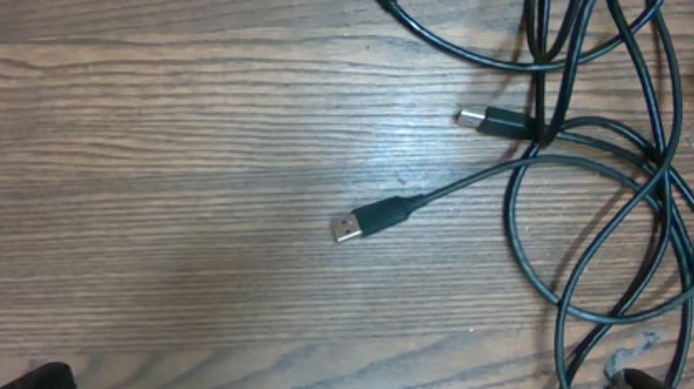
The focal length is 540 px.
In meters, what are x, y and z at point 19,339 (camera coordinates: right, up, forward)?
(-0.168, -0.075, 0.274)

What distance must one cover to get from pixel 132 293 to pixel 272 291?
72 mm

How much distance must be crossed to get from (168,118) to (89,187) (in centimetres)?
5.4

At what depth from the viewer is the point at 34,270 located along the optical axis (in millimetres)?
275

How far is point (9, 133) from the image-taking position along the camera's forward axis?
275 mm

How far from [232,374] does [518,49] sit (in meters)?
0.227

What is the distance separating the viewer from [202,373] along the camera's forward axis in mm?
278

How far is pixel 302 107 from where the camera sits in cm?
28.2

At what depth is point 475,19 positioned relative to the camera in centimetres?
28.6

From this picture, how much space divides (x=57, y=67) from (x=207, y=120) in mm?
81

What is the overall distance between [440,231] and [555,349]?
8.6 cm

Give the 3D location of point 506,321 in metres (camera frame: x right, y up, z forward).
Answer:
(0.084, -0.067, 0.285)

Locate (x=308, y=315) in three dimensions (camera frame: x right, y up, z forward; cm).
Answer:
(-2.0, -6.3, 28.0)

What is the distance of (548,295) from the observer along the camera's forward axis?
28.2 centimetres

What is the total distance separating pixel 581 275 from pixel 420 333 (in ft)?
0.301

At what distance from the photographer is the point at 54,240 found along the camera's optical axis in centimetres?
27.5

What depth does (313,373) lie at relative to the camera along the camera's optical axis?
280 mm

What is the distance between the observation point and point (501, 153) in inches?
11.25
